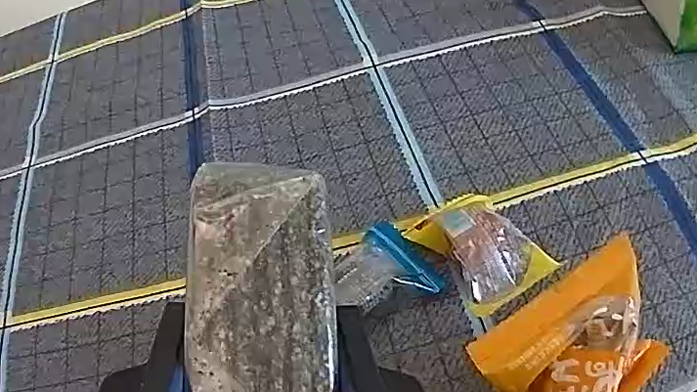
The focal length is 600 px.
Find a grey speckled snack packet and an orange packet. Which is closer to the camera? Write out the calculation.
Grey speckled snack packet: at (259, 262), depth ≈ 10.5 cm
Orange packet: at (569, 363), depth ≈ 16.5 cm
Depths: 10.5 < 16.5
Closer to the camera: grey speckled snack packet
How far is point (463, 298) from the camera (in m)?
0.225
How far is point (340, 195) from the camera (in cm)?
27.5
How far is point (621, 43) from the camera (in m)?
0.295
